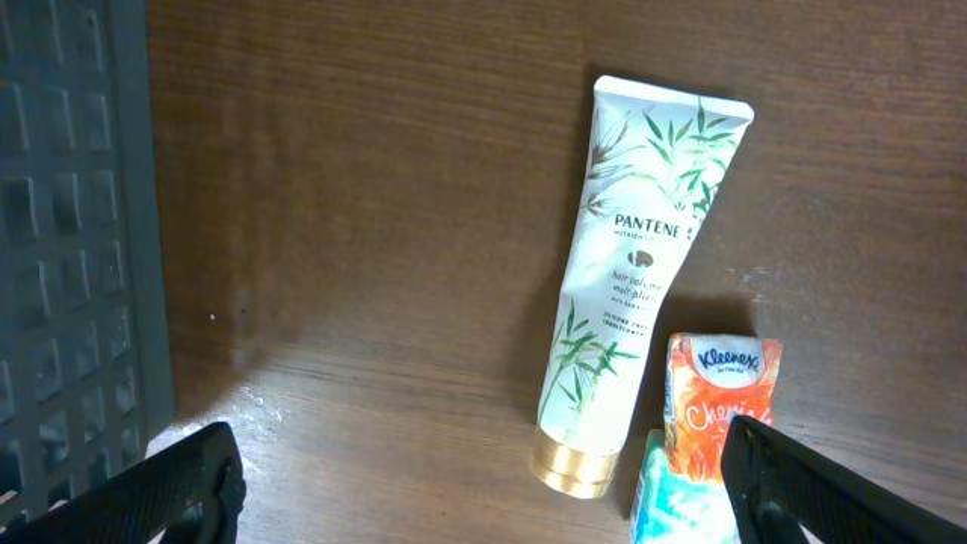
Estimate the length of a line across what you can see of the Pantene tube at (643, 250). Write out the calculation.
Real size ≈ 21.2 cm
Endpoints: (596, 496), (675, 91)
Size in pixels = √((675 - 596)² + (496 - 91)²) = 413 px
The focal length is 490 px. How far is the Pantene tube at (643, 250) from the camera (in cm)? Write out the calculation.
Depth = focal length · real size / size in pixels = 490 · 21.2 / 413 = 25.2 cm
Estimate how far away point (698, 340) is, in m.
0.252
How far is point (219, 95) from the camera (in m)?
0.279
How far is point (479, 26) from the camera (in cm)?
25.3
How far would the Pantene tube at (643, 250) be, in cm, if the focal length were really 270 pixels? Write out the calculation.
Depth = focal length · real size / size in pixels = 270 · 21.2 / 413 = 13.9 cm
